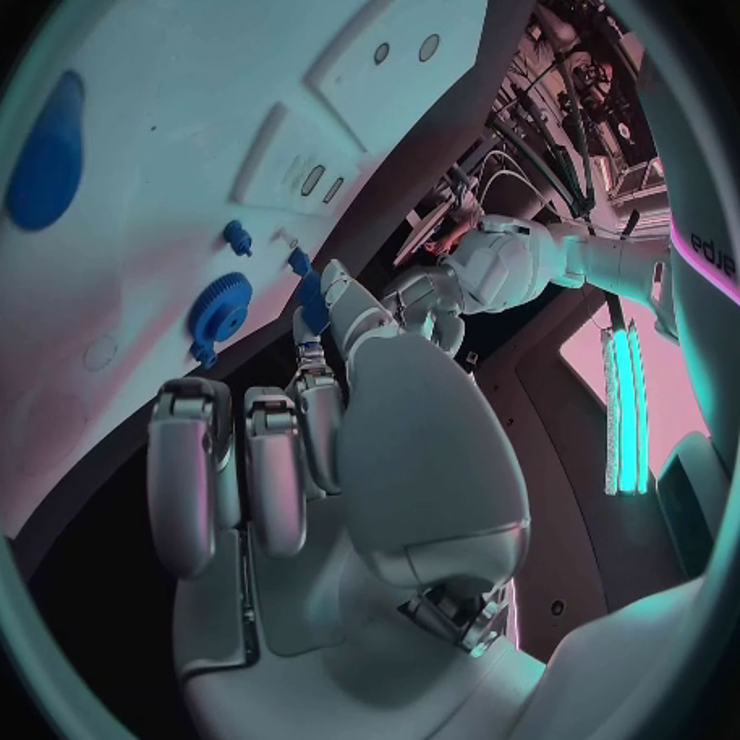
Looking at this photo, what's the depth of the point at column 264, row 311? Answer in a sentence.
Seen from the camera, the point at column 264, row 311 lies at a depth of 26.6 centimeters.
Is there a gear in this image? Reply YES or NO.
YES
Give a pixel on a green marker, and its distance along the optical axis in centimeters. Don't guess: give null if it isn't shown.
null
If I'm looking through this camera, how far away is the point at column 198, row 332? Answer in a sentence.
The scene depth at the point at column 198, row 332 is 13.7 centimeters.
